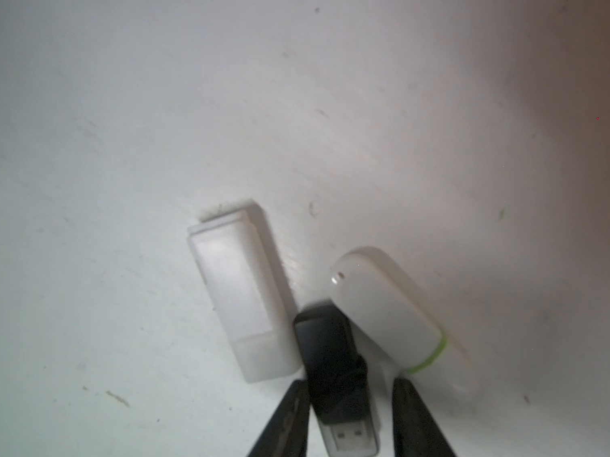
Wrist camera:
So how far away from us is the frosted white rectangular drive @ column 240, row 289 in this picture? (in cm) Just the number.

8

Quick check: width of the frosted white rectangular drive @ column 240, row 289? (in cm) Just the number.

2

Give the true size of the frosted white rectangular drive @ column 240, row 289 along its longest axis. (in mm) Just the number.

53

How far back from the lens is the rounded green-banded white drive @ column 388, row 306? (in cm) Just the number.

8

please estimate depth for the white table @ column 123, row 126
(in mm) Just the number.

75

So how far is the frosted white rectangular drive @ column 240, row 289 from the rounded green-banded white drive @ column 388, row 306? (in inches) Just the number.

2

